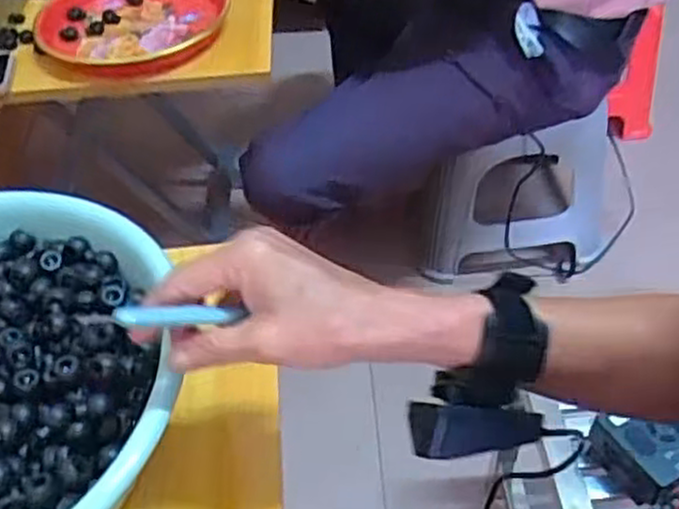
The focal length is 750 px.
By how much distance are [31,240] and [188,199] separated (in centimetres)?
91.2

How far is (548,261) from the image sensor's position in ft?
3.97

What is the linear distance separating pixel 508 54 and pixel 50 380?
27.25 inches

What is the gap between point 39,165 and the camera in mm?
1083

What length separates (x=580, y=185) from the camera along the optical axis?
113.2 cm

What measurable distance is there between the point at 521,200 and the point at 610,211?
0.16 meters

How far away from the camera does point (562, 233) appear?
1.19m

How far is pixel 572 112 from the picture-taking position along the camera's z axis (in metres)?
1.00

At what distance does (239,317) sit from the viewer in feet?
1.23

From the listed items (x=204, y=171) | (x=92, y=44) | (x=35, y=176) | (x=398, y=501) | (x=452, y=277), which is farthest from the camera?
(x=204, y=171)

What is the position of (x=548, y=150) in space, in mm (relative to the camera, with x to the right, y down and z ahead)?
(295, -147, 1064)

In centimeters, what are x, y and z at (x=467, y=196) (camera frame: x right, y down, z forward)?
(18.9, -8.6, 111.4)

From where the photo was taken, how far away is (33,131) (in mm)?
1036

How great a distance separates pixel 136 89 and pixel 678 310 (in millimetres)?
607

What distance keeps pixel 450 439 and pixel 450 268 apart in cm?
83.7

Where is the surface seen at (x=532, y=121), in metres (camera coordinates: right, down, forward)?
(0.253, -0.175, 0.990)

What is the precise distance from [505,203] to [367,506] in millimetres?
494

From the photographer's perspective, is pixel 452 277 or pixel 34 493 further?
pixel 452 277

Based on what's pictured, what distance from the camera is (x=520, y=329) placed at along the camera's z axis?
0.37 metres

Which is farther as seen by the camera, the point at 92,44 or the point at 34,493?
the point at 92,44

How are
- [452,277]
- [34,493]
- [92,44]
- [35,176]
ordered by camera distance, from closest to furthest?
[34,493] < [92,44] < [35,176] < [452,277]

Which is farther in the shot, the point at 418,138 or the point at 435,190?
the point at 435,190

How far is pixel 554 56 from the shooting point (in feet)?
3.00
